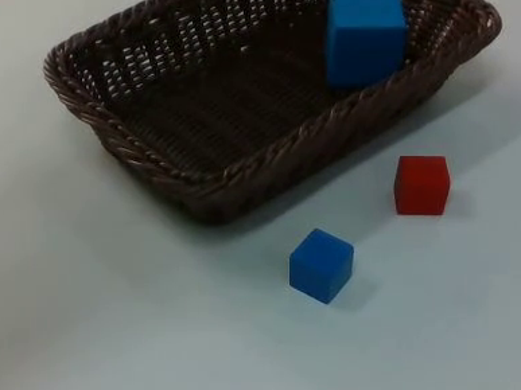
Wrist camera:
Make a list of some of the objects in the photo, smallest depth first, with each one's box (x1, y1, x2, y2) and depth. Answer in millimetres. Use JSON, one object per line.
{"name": "small blue cube", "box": [289, 229, 354, 304], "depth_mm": 485}
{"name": "small red cube", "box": [394, 156, 451, 215], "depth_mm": 530}

